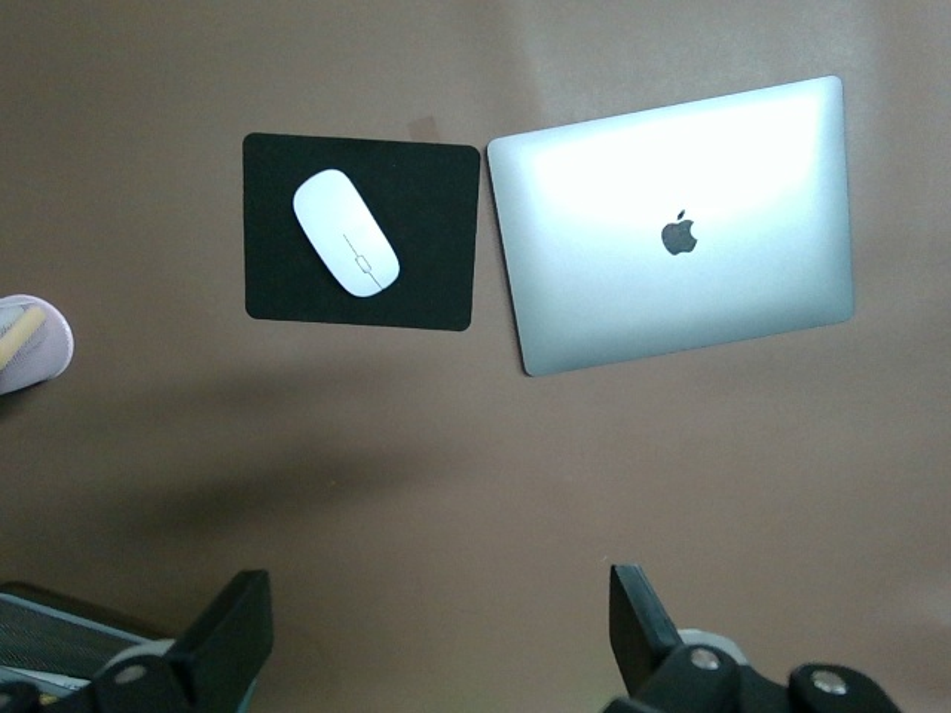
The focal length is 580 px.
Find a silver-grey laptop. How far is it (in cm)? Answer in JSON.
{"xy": [685, 226], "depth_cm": 50.1}
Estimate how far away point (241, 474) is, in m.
0.557
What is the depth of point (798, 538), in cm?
56.9
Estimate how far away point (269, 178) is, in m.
0.499
